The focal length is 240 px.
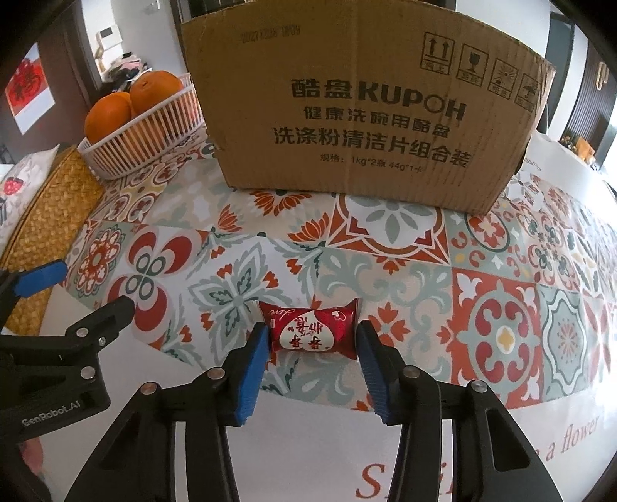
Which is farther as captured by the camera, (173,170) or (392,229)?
(173,170)

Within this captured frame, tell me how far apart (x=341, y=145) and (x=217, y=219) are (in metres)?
0.11

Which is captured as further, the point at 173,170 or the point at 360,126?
the point at 173,170

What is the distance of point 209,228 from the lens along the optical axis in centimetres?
17.9

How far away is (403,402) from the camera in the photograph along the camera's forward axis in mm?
61

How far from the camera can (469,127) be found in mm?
103

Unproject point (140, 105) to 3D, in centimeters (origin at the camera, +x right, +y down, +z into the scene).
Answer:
(-20.9, -19.6, 18.2)

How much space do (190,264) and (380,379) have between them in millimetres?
151

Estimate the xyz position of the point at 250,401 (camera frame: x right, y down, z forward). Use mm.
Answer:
(-21, 46, 70)

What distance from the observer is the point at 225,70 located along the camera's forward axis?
0.319 ft

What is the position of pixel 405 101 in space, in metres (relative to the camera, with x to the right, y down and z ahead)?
(0.052, -0.092, 0.103)

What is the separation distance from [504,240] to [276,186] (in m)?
0.20

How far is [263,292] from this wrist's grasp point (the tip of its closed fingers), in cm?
4.2

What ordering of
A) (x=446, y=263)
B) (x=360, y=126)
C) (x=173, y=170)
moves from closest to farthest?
1. (x=360, y=126)
2. (x=446, y=263)
3. (x=173, y=170)

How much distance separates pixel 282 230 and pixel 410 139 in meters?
0.11

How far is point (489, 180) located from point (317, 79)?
13.7 centimetres

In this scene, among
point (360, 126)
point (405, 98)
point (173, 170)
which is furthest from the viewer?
point (173, 170)

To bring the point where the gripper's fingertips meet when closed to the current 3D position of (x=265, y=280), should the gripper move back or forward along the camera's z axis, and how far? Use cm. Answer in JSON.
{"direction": "forward", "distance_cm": 2.3}

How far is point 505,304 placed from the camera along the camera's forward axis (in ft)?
0.43

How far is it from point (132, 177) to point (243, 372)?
12.72 inches

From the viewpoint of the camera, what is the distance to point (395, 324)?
0.13m

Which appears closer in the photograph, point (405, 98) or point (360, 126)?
point (405, 98)

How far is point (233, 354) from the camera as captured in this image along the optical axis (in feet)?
0.28

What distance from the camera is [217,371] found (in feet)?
0.24

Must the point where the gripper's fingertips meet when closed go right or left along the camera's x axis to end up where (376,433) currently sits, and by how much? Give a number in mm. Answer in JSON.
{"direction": "right", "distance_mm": 33}

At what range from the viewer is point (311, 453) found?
98 mm

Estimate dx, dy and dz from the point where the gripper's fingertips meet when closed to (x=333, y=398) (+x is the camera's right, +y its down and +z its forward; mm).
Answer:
(11, 35, -15)
